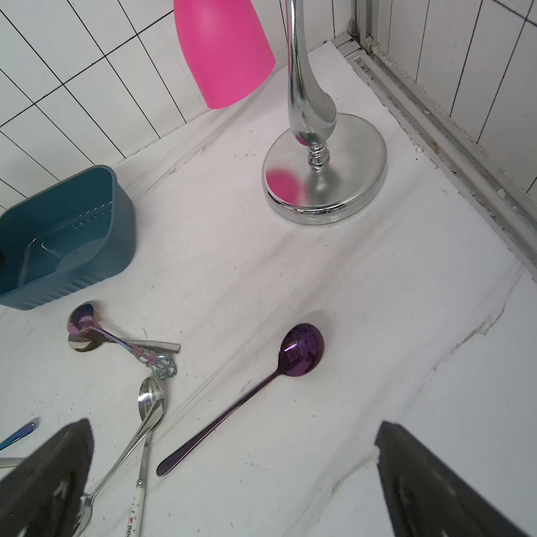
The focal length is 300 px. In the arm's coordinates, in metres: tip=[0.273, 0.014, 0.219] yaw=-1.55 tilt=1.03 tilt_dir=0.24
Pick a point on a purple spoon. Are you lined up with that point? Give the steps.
Purple spoon: pixel (296, 356)
Going straight down, the gripper lands at: (316, 451)
Error right in the image ≈ -0.006 m
Error up in the image ≈ 0.070 m
Image right, in the arm's axes = (cos(yaw), sin(yaw)) = (cos(-1.55), sin(-1.55)) = (0.021, -1.000)
Image up, in the arm's axes = (-sin(yaw), cos(yaw)) = (1.000, 0.021)
Move = error right * image right + error up * image up = -0.006 * (0.021, -1.000) + 0.070 * (1.000, 0.021) = (0.070, 0.007) m
Goal = tip + move = (0.273, 0.014) + (0.070, 0.007) = (0.343, 0.021) m
Length of the move = sqrt(0.070^2 + 0.007^2) = 0.070 m
Lined up (within 0.02 m)? 0.070 >= 0.02, so no
